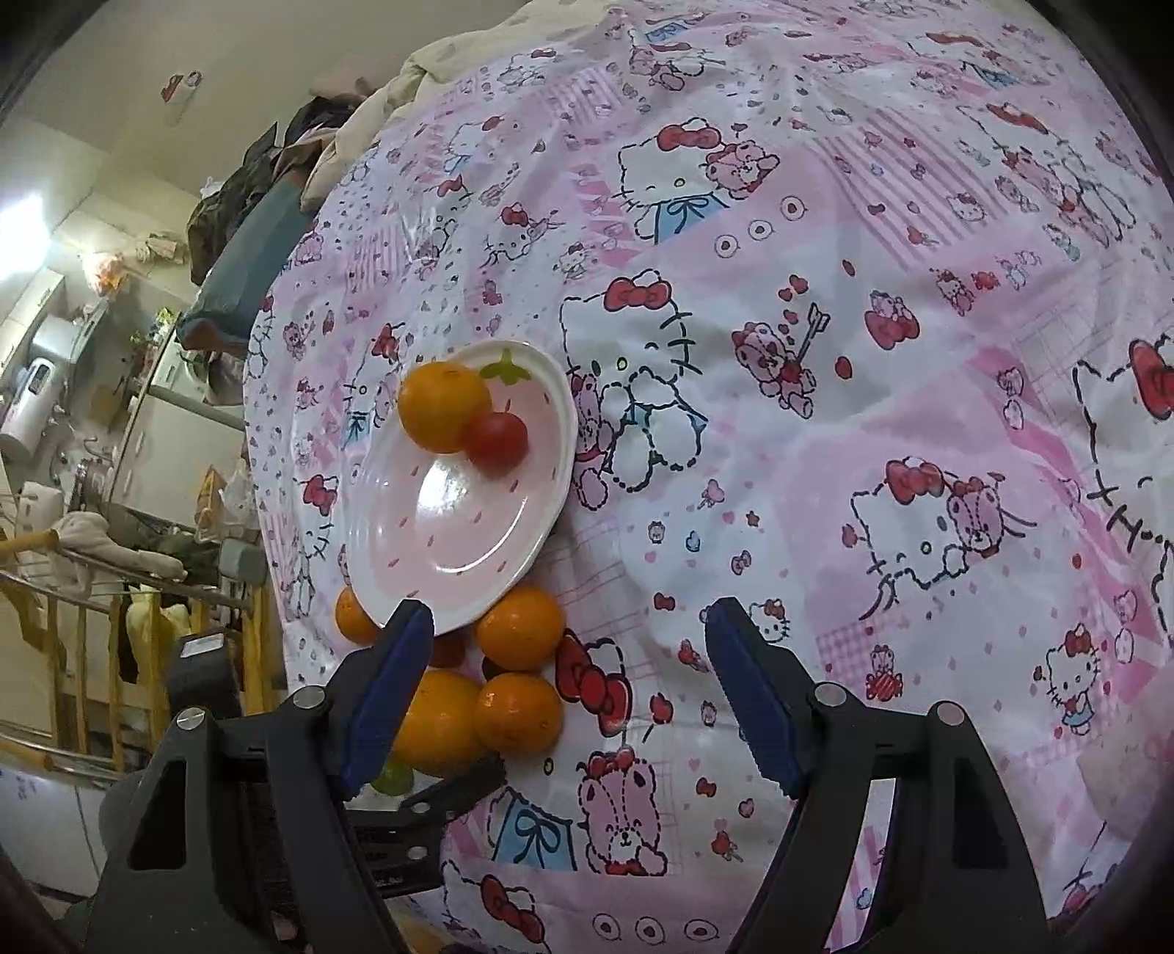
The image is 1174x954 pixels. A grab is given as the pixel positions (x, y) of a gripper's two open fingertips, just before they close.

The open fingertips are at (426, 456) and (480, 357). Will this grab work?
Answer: Yes

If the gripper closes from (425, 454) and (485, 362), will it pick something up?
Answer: Yes

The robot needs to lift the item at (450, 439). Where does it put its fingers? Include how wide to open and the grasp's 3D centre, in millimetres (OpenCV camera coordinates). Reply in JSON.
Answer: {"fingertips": [[421, 460], [503, 372]], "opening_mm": 88, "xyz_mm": [-72, -46, 288]}

